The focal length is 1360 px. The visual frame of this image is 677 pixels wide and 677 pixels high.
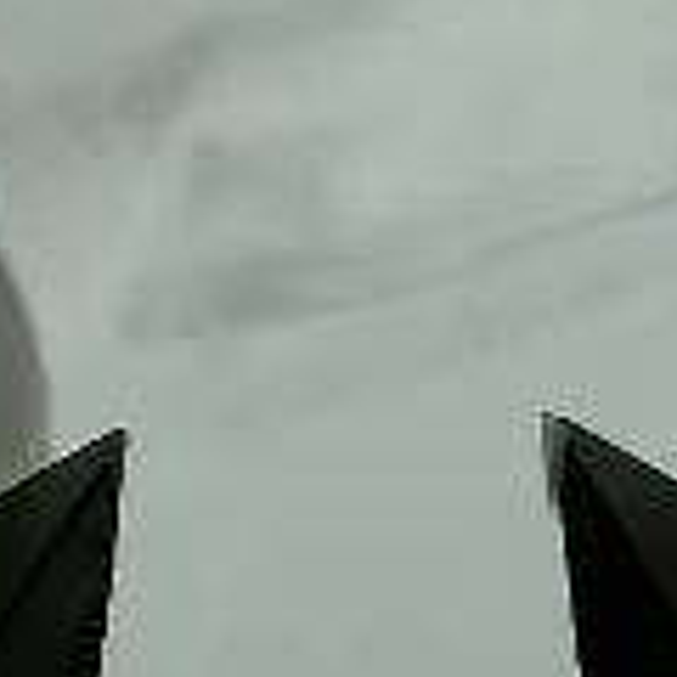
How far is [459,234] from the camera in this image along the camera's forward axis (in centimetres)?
28.2

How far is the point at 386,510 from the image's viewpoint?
0.284 m

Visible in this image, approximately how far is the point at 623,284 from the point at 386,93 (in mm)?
80

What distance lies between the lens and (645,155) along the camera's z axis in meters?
0.308

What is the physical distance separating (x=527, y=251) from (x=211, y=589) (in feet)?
0.322

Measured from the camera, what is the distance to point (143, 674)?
26.0cm

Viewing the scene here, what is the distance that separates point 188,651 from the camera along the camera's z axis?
26.5cm

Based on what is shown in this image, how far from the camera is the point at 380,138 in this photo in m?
0.266

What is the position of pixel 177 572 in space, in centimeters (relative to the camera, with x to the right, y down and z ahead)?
(-3.0, 4.4, 25.9)

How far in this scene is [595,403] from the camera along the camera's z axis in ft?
1.023

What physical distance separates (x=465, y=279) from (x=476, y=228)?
0.011 m

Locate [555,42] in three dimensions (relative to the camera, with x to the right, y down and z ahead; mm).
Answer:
(46, -63, 287)

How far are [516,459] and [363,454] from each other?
4.2 cm

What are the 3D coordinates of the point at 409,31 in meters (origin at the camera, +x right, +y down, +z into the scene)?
(0.014, -0.061, 0.266)

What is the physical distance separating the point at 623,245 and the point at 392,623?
9.9cm

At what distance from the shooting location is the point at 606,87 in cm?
29.8

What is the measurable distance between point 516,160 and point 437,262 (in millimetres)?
29

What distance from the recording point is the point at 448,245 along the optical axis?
28.1 centimetres
